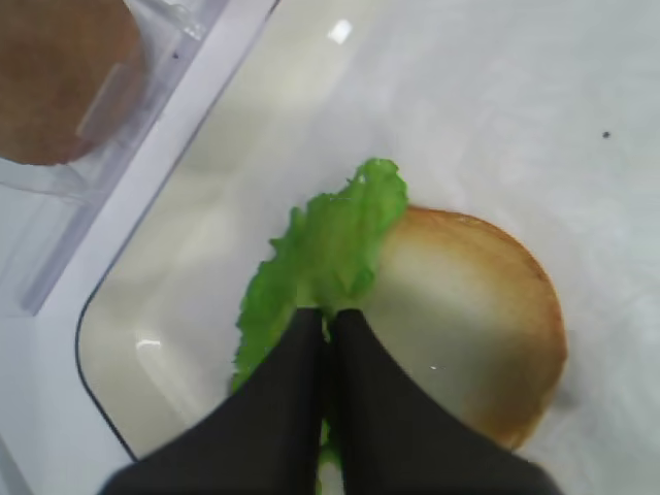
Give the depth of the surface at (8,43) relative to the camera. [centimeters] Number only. 20
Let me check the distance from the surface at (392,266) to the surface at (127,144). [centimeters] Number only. 17
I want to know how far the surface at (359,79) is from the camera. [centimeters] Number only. 20
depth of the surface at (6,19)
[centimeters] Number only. 20
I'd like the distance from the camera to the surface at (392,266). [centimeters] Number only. 17
